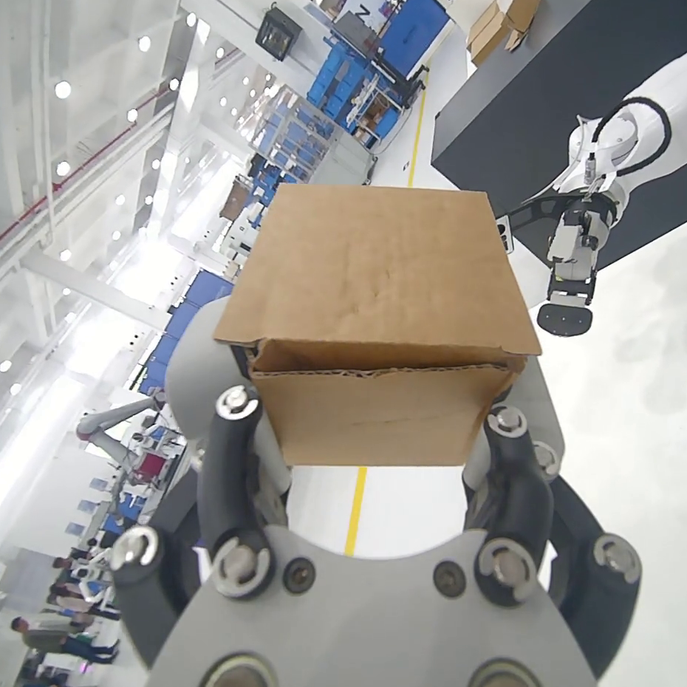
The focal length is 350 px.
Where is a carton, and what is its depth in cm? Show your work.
Location: (374, 292)
Endpoints: (218, 324), (533, 326)
Size in the image = √((533 - 218)² + (326 - 324)²) = 315 px
Real size ≈ 8.7 cm
Depth = focal length × real size / size in the image = 350 × 8.7 / 315 = 9.7 cm
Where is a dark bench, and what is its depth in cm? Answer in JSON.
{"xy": [578, 82], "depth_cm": 88.7}
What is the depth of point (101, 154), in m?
5.97
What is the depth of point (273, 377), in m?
0.09
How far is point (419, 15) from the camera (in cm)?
549.5
